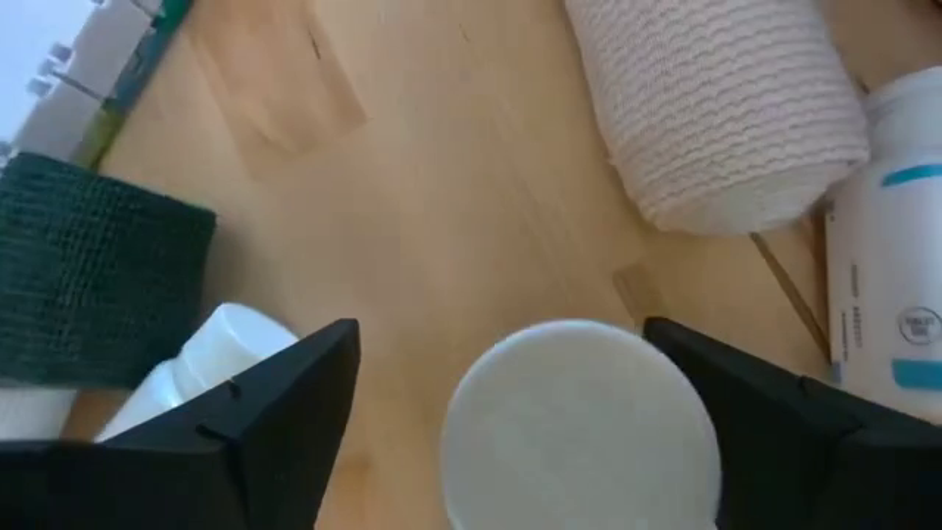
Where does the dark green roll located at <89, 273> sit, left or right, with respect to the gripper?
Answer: left
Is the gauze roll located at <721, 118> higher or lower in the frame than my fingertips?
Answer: higher
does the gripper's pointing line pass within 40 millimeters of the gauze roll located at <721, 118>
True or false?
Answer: false
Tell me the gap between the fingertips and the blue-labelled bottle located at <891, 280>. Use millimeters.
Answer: 91 millimeters
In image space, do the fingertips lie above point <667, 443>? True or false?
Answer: true
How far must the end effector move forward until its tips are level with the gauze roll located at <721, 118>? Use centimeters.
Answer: 1.6 centimeters
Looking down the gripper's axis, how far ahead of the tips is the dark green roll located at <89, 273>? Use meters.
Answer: 0.011 meters
